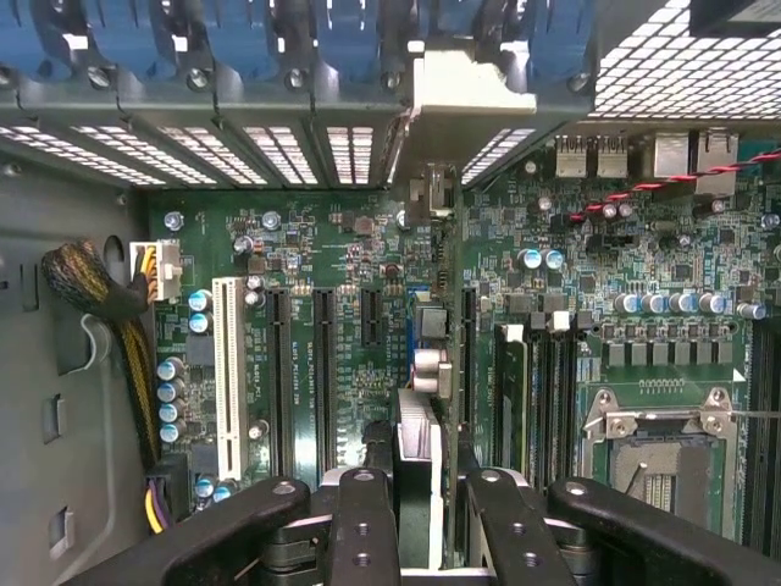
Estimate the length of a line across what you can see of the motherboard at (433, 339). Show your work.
Physical size ~ 27.5 cm
Endpoints: (155, 325), (751, 355)
Apparent size = sqrt((751 - 155)**2 + (355 - 325)**2) = 597 px
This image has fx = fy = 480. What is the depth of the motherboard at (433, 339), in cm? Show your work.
Depth = focal length * physical size / apparent size = 480 * 27.5 / 597 = 22.1 cm
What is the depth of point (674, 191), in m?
0.199
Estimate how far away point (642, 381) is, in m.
0.223
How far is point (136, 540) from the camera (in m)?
0.200
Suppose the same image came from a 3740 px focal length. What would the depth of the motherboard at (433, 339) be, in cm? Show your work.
Depth = focal length * physical size / apparent size = 3740 * 27.5 / 597 = 172.3 cm
